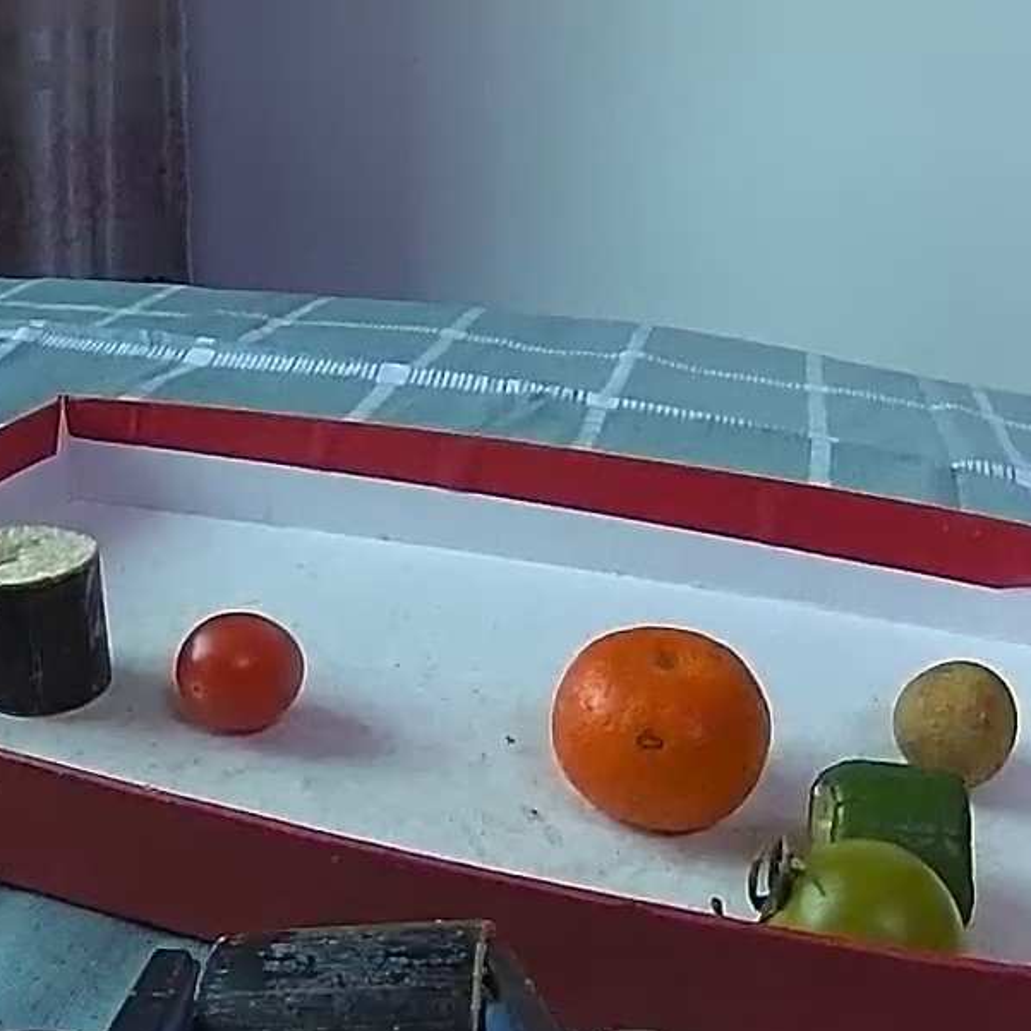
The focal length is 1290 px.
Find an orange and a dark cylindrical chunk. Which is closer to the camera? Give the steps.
Orange: pixel (664, 728), depth ≈ 24.4 cm
Dark cylindrical chunk: pixel (35, 604), depth ≈ 28.1 cm
Depths: 24.4 < 28.1
Closer to the camera: orange
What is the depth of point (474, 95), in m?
1.186
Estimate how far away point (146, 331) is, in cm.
64.1
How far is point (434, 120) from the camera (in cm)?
122.2
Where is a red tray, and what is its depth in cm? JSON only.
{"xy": [434, 573], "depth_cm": 36.1}
